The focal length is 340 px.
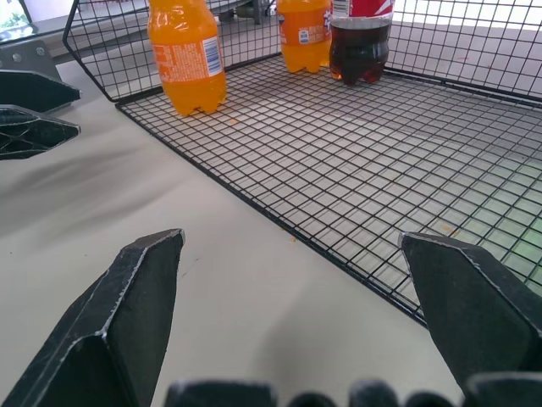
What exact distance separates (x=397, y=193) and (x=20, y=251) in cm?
23.8

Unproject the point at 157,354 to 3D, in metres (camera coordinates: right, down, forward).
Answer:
(-0.025, 0.034, 0.075)

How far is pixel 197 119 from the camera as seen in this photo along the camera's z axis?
1.072 feet

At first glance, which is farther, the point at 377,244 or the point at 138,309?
the point at 377,244

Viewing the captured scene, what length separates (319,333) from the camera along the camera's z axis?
0.146 m

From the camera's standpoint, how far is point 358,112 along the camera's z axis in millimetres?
315

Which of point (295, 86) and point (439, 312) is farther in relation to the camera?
point (295, 86)

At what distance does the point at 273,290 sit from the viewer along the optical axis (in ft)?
0.545

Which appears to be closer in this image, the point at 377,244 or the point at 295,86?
the point at 377,244

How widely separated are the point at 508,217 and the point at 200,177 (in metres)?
0.201

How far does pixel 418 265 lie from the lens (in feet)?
0.308

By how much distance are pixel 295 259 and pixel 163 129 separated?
20.3 centimetres

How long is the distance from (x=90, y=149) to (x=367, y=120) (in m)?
0.250

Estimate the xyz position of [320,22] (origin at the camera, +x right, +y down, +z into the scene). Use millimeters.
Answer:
(59, -199, 367)

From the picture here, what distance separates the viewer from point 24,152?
185mm

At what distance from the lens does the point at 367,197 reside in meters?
0.216

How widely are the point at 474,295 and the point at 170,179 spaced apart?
0.715 feet

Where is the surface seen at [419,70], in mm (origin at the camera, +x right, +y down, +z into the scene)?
(177, -153, 384)

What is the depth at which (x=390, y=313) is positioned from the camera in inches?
5.96

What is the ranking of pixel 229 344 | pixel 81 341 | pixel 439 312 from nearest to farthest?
1. pixel 81 341
2. pixel 439 312
3. pixel 229 344

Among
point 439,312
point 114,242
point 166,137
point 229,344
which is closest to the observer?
point 439,312

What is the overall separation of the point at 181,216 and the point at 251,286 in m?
0.074

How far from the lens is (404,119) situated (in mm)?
297
